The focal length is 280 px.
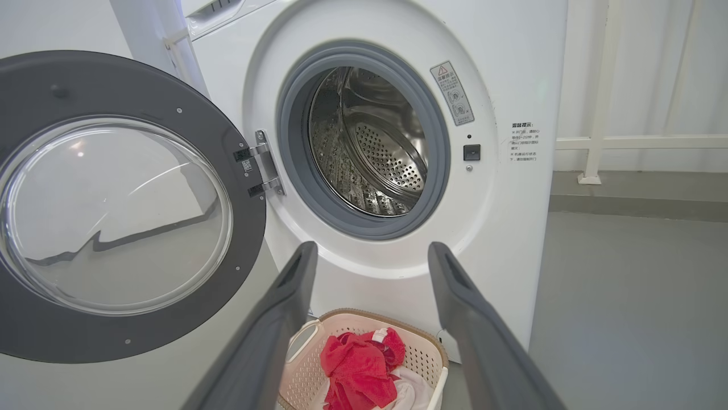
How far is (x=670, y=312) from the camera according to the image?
1.794 feet

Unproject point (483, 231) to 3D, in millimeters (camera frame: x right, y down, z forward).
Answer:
(162, 38, 373)

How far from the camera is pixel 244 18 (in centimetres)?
40.6

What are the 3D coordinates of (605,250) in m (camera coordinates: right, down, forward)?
(0.671, 0.132, 0.753)

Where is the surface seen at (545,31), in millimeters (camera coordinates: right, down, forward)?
(171, -160, 253)

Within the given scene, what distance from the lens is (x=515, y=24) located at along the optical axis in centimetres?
26.3

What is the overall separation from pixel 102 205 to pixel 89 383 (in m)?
0.663

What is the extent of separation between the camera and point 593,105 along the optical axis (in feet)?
2.737

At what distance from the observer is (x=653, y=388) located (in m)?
0.430

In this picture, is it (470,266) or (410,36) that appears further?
(470,266)

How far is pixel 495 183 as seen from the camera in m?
0.341

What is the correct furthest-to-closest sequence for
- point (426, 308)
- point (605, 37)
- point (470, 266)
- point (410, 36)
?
point (605, 37)
point (426, 308)
point (470, 266)
point (410, 36)

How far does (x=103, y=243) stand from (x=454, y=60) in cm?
50.1

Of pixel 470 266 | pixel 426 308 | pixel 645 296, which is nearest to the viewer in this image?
pixel 470 266

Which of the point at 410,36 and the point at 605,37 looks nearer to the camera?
the point at 410,36

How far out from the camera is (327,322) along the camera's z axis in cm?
55.6

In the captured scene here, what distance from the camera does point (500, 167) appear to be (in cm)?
32.8

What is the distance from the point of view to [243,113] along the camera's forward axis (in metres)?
0.495

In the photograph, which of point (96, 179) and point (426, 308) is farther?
point (426, 308)

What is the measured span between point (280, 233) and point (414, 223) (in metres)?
0.309

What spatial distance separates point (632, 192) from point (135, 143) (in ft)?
4.143

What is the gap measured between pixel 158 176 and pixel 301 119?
0.787 ft

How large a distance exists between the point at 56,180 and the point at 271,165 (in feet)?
0.962
